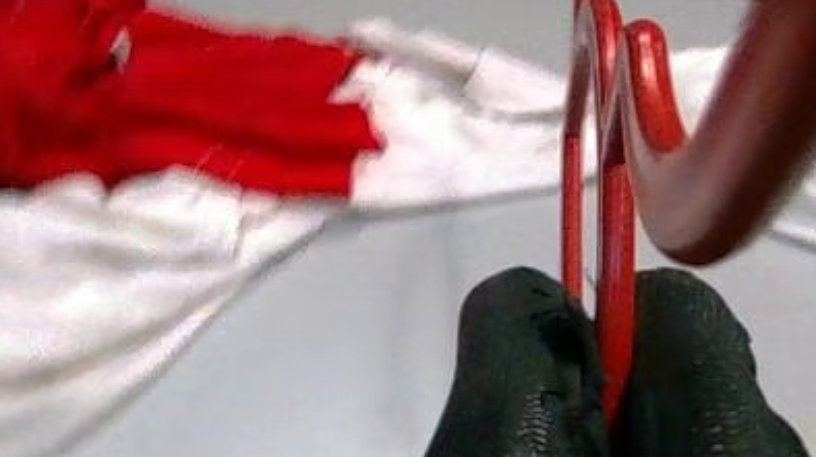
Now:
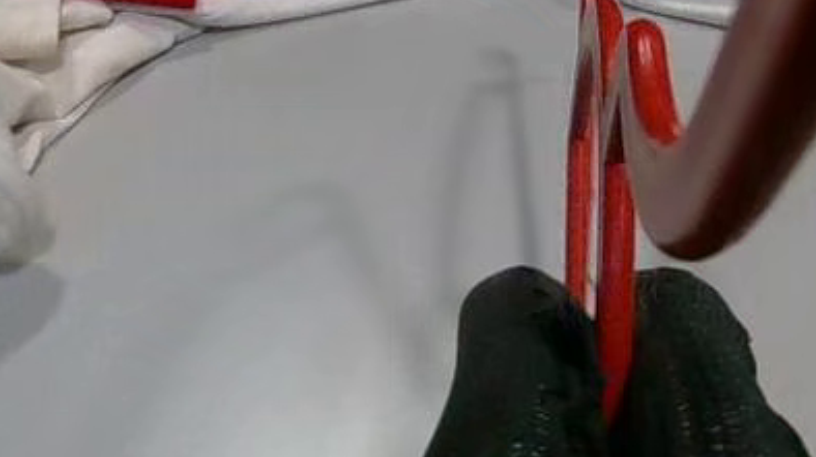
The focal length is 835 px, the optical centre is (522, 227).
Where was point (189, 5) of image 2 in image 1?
[342, 193]
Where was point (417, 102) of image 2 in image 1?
hidden
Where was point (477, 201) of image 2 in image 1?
hidden
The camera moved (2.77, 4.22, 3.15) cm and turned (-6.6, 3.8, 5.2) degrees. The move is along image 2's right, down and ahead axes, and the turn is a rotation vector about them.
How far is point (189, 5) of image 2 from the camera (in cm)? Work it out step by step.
Match in image 1: (342, 193)
Lens distortion: small
With the camera's turn undone = (342, 193) rotated by (6.6, -3.8, -5.2) degrees = (274, 114)
Parallax in y = 114 - 5 = 109 px
Pixels from centre = 114 - 227 = -113 px
Depth = (focal length * move down - pixels from centre * move ahead) / parallax = (835 * 4.22 - (-113) * 3.15) / 109 = (3523.7 - (-355.95)) / 109 = 3879.65 / 109 = 35.6 cm
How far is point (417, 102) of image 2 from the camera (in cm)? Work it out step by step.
Match in image 1: hidden, so can't triangulate
Depth ≈ 31.1 cm
